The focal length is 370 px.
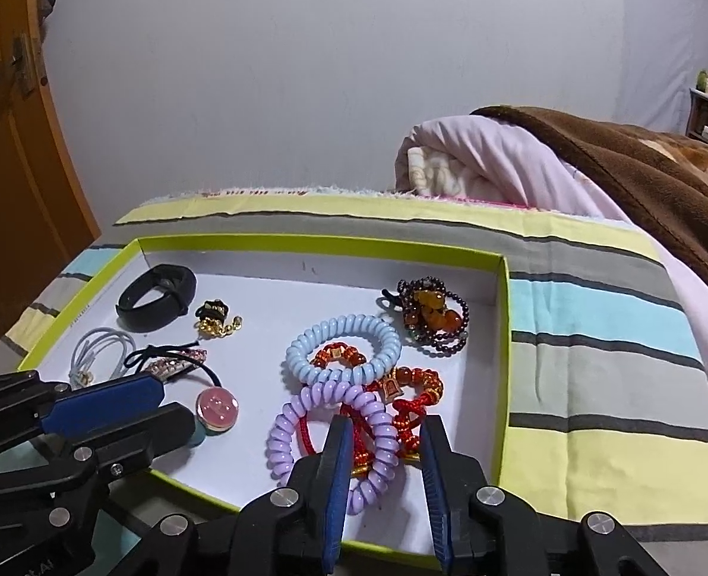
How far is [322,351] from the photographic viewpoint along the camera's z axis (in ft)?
0.567

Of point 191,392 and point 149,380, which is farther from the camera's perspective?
point 191,392

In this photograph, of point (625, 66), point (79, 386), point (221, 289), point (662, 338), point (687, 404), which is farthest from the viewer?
point (625, 66)

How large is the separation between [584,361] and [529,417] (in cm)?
4.6

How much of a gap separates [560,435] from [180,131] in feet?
4.211

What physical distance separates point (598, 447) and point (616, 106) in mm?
1775

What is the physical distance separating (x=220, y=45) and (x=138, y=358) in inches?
43.79

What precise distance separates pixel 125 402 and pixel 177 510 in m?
0.052

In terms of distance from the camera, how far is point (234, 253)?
240 mm

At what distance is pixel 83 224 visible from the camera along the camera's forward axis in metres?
0.791

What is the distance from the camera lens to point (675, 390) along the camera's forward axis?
0.128 m

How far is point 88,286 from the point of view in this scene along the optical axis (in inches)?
8.75

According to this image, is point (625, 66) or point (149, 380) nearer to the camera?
point (149, 380)

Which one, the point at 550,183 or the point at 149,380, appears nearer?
the point at 149,380

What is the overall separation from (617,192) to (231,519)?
1.640ft

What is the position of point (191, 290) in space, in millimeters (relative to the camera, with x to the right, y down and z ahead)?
(-108, -1, 228)

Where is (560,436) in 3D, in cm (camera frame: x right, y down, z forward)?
(8.8, 6.1, 12.8)

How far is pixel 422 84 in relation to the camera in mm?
1098

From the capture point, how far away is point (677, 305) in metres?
0.175

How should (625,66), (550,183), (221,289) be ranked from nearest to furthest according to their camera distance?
(221,289)
(550,183)
(625,66)

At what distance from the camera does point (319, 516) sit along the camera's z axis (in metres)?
0.069

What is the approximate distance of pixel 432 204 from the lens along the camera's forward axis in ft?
0.966

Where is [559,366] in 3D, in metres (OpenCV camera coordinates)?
(0.101, 0.036, 0.157)
